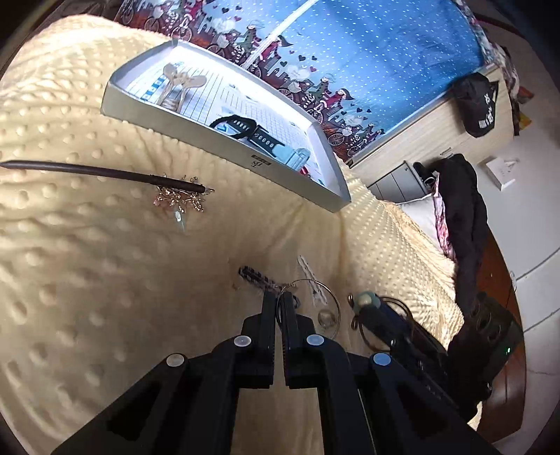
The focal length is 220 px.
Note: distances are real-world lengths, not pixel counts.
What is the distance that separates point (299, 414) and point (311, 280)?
0.131 metres

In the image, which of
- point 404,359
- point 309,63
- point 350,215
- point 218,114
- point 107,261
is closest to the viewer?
point 107,261

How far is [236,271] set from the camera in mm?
162

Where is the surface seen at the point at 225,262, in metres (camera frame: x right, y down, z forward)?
(-0.038, 0.014, 0.159)

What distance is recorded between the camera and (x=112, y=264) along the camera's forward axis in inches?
3.74

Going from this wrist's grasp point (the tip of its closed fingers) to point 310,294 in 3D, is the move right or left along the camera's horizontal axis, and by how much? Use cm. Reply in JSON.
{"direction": "right", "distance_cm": 3.4}

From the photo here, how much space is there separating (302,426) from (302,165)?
0.849 feet

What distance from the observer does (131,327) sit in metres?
0.090

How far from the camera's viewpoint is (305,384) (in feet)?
0.218

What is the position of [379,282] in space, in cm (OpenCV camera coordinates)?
(17.9, 6.8, 34.2)

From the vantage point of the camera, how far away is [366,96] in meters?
0.751

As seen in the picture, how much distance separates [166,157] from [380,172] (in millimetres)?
1365

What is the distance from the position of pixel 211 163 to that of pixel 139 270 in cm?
12.7

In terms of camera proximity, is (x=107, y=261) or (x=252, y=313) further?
(x=252, y=313)

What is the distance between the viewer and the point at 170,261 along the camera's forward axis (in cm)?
12.8

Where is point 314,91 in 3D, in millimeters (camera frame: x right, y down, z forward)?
(165, -659, 748)

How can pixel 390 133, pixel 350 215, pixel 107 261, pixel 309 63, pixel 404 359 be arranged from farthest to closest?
pixel 390 133 → pixel 309 63 → pixel 350 215 → pixel 404 359 → pixel 107 261

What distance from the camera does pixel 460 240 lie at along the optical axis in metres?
0.722

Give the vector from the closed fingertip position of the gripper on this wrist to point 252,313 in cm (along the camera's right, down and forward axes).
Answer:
(-1.8, 1.6, 2.3)

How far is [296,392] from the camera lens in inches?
5.36

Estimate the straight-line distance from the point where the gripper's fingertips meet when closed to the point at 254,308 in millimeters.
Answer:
34

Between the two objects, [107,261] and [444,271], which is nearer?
[107,261]

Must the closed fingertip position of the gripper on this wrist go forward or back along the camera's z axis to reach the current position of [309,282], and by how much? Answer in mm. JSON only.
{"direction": "forward", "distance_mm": 83}

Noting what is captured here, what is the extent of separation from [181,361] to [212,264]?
91 mm

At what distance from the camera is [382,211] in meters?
0.496

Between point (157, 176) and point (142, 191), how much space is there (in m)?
0.016

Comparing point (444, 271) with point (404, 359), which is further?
point (444, 271)
